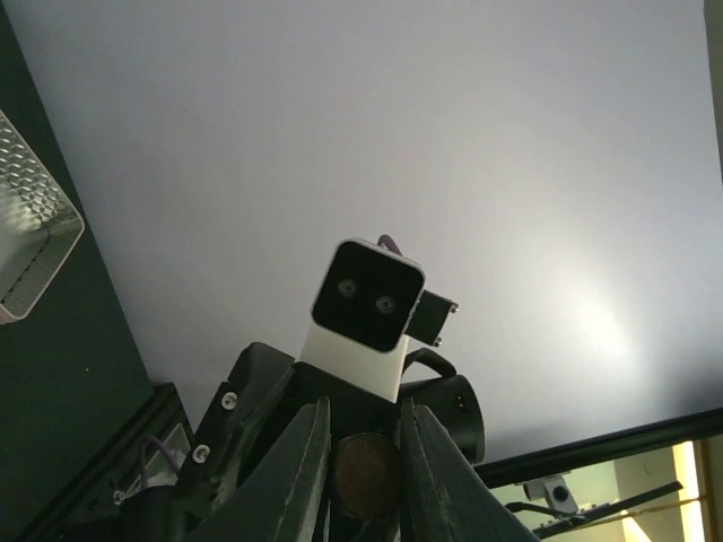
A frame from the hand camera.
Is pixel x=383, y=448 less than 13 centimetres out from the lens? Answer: Yep
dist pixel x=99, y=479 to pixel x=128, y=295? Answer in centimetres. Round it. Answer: 28 centimetres
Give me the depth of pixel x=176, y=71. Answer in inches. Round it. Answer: 25 inches
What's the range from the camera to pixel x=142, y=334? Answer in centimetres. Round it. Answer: 71 centimetres
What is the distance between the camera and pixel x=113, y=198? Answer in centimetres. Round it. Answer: 66 centimetres
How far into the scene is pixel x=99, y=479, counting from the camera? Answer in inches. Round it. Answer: 20 inches
